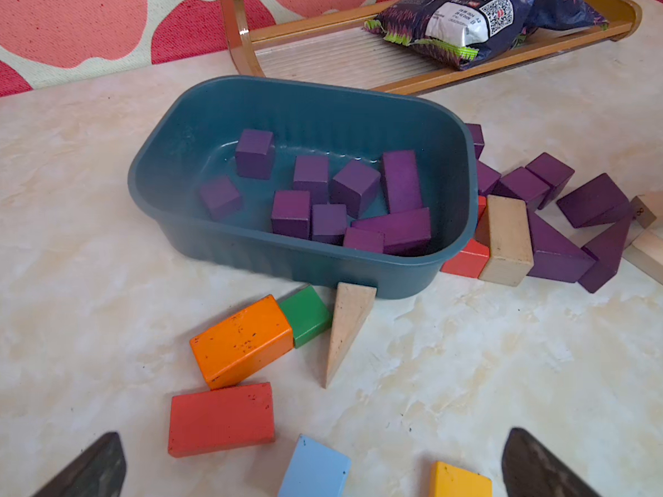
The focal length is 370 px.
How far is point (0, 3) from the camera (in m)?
0.41
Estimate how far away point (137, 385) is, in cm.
24.4
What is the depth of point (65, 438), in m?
0.23
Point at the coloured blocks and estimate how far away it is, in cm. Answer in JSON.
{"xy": [240, 340], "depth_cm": 23.0}
